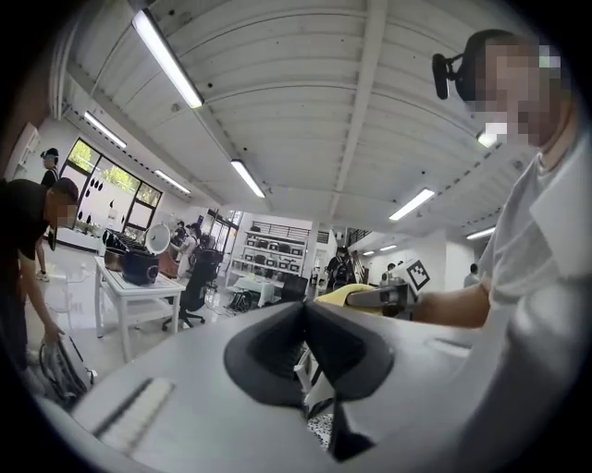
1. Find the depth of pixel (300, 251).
3.65 meters
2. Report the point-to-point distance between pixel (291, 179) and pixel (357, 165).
1.36 meters
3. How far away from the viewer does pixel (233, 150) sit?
2.08 meters
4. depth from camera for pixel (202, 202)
4.14 meters
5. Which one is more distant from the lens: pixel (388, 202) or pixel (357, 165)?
pixel (388, 202)
